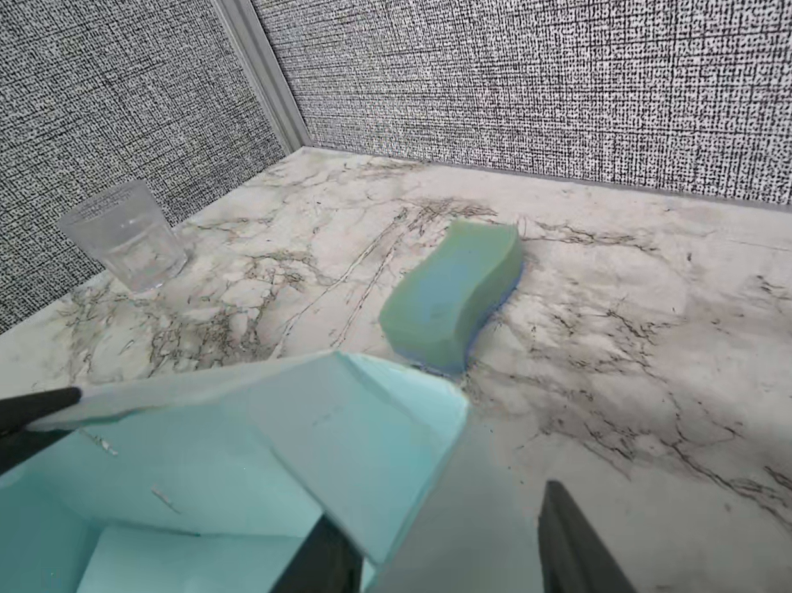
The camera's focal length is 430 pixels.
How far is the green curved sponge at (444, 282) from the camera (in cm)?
30.0
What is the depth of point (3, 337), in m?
0.471
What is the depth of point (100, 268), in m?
0.593
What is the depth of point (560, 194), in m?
0.393
